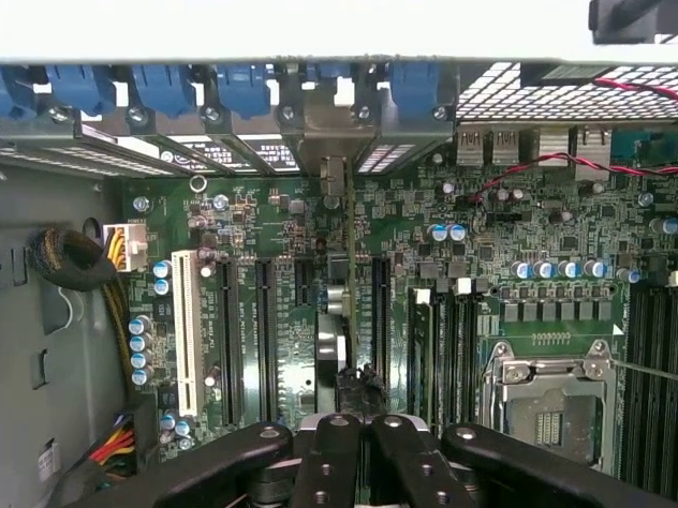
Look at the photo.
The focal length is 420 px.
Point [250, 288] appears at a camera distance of 225 millimetres.
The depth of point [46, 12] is 70 millimetres.
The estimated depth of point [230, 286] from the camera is 222 millimetres.
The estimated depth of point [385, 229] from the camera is 226 millimetres.
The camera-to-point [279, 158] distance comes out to 173 millimetres.
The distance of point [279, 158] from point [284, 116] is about 61 millimetres.
